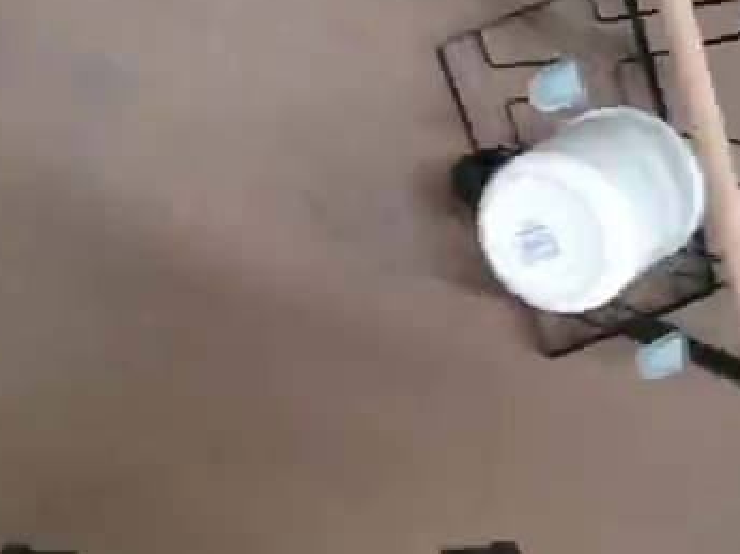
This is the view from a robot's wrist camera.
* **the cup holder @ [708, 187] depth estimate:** 16 inches
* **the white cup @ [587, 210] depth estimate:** 16 inches
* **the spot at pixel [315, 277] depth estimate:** 22 inches
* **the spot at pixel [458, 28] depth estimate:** 21 inches
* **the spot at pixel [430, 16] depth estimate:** 21 inches
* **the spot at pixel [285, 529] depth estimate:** 23 inches
